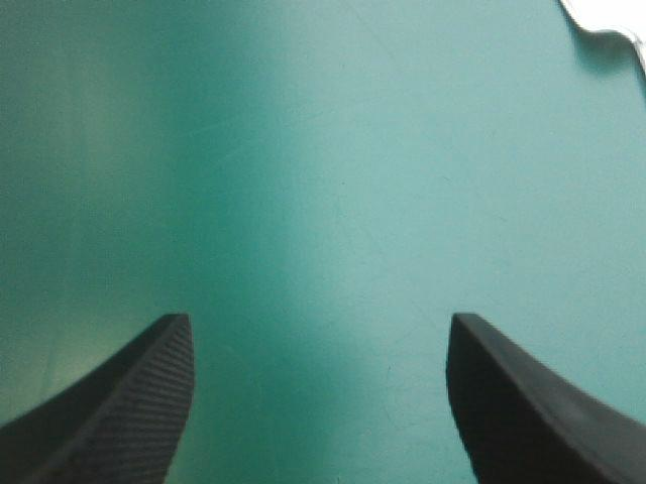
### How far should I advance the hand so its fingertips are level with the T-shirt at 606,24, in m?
About 0.308 m along the axis.

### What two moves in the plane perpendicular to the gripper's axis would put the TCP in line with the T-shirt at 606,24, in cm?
Shift 22.0 cm to the right and 7.3 cm up.

